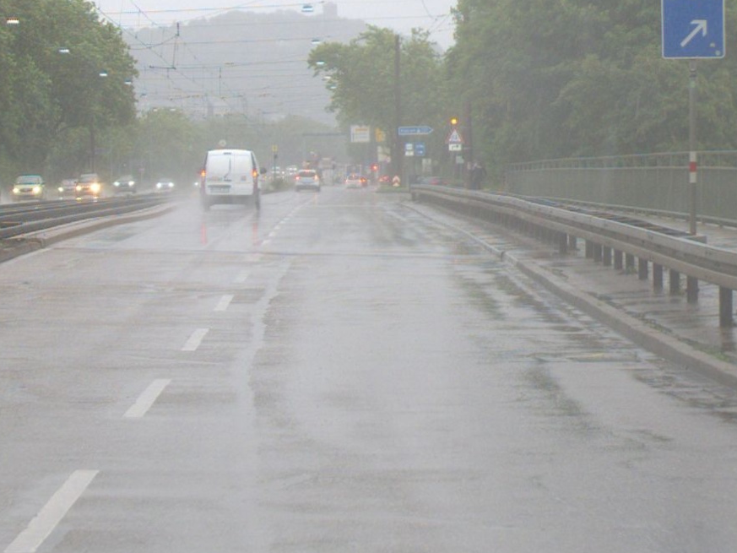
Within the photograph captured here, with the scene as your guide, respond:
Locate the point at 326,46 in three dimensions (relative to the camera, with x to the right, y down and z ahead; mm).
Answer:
(-406, -2190, 27645)

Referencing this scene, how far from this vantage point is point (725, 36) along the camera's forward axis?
90.3 feet

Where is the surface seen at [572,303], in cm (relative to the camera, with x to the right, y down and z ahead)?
(195, 26, 2771)

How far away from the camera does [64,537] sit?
457 inches

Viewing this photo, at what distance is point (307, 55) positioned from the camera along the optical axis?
1091 inches

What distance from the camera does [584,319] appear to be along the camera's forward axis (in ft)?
91.1

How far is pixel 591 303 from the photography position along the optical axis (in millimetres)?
27724

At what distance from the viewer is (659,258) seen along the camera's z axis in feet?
109

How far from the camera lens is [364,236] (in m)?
27.9

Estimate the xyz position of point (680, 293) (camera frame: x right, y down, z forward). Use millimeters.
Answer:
(2986, 158, 27634)

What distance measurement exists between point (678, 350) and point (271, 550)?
1694 cm

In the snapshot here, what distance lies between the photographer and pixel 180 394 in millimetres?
18401

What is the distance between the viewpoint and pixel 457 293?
27800 mm
